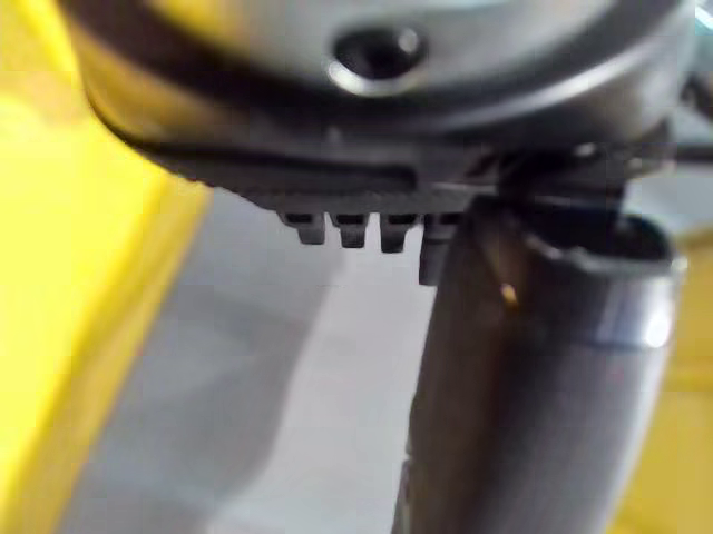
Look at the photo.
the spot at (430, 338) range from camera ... 63 mm.
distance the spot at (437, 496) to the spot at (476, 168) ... 57 mm.
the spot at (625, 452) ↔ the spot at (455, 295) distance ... 32 mm.
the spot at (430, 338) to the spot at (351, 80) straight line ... 44 mm.
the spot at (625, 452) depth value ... 47 mm.
